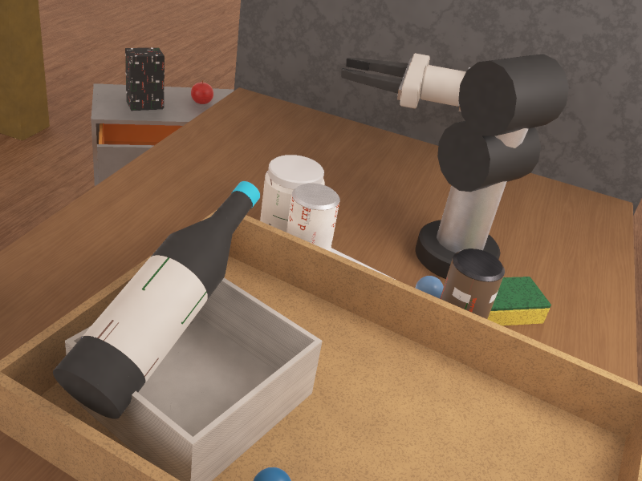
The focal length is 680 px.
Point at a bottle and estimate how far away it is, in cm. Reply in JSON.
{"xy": [152, 310], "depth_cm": 66.3}
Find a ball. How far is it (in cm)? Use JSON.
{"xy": [430, 285], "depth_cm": 93.5}
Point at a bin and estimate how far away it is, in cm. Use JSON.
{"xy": [213, 382], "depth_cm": 77.6}
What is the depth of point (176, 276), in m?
0.688
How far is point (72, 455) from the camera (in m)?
0.638
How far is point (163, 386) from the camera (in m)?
0.761
